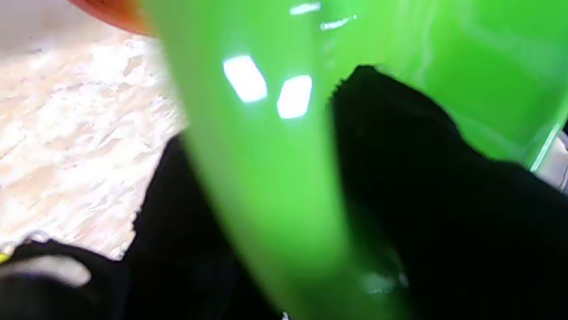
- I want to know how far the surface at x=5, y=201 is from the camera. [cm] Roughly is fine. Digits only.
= 21
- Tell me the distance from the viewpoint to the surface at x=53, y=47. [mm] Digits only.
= 157
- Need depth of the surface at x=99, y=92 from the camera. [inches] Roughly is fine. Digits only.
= 8
